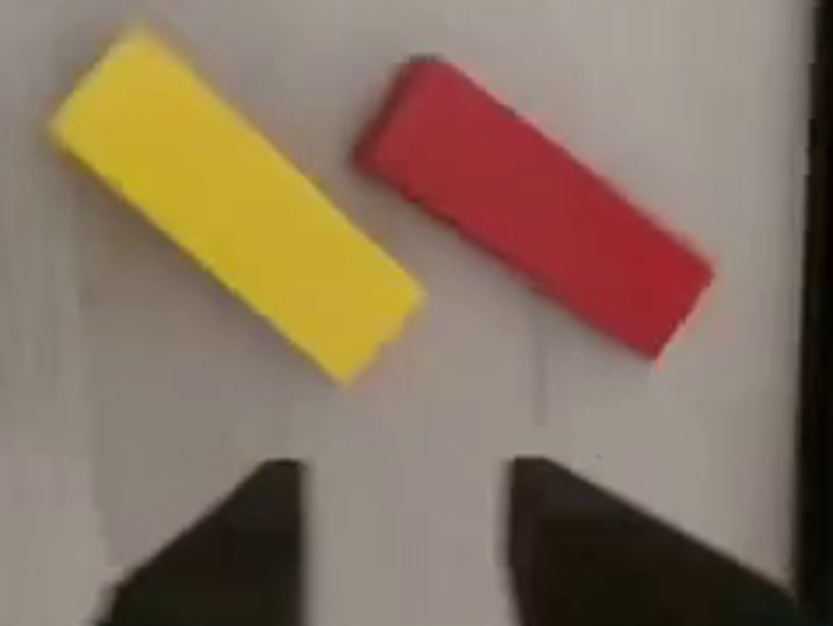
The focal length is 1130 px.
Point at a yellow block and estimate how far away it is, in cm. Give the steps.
Position in the image: (155, 131)
Edge pixels: (89, 73), (394, 335)
Size in the image = sqrt((394 - 89)^2 + (335 - 73)^2) = 402 px
Physical size: about 7.5 cm
Distance = focal length * physical size / size in the image = 1130 * 7.5 / 402 = 21.1 cm
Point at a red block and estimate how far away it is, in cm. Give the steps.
Position in the image: (456, 155)
Edge pixels: (500, 258), (571, 154)
Size in the image = sqrt((571 - 500)^2 + (258 - 154)^2) = 126 px
Physical size: about 2.5 cm
Distance = focal length * physical size / size in the image = 1130 * 2.5 / 126 = 22.4 cm
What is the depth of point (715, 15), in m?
0.238
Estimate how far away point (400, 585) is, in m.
0.252
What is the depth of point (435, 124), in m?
0.219
